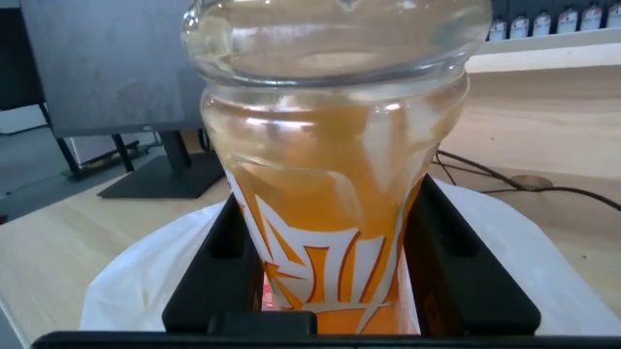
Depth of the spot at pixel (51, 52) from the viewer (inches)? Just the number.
23.7
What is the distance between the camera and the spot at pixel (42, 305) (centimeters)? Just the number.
35.2
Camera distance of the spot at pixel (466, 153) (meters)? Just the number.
0.486
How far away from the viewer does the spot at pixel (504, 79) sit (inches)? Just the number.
16.5
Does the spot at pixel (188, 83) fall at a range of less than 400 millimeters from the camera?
no
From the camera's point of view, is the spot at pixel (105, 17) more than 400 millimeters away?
yes
